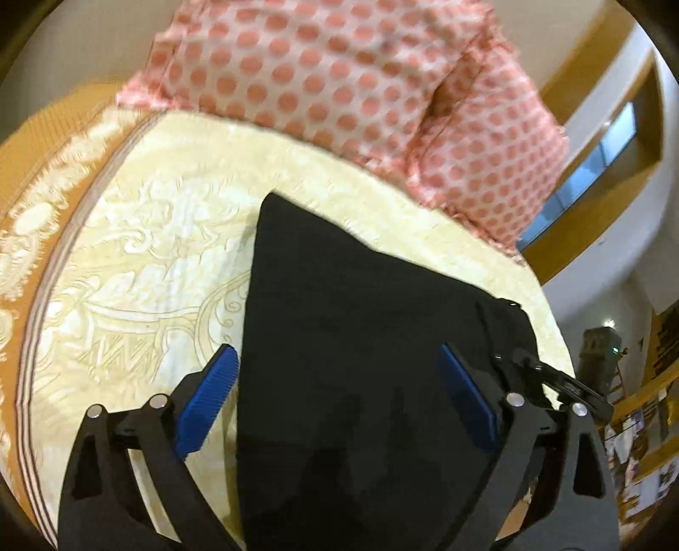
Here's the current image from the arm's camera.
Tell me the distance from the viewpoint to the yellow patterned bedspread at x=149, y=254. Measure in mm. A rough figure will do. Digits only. 138
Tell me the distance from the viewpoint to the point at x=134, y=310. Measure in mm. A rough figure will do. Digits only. 115
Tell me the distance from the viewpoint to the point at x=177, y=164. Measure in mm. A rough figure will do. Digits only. 194
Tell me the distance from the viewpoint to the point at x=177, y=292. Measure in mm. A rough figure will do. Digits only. 137
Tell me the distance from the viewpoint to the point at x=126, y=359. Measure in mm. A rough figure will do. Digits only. 99
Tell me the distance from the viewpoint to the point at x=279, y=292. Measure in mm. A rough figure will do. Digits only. 158
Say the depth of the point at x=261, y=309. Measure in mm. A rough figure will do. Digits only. 146
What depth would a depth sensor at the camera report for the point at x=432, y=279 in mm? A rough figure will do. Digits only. 246
